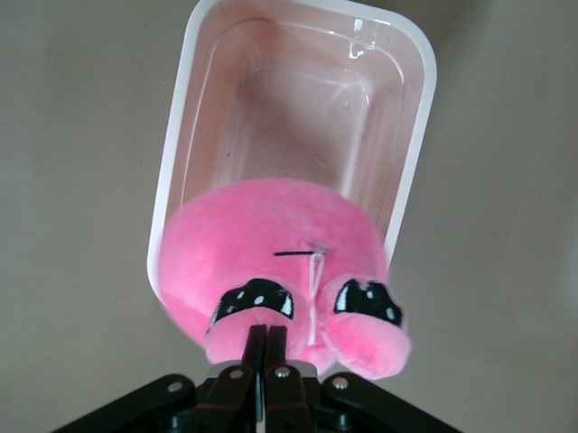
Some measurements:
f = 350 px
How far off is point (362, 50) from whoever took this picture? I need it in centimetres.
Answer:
41.1cm
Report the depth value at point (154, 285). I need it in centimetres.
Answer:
34.1cm
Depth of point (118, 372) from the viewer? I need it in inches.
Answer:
20.2in
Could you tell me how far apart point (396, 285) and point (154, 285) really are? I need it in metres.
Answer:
0.325m
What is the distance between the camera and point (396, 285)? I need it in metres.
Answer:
0.498m
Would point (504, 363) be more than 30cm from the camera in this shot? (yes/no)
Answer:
Yes
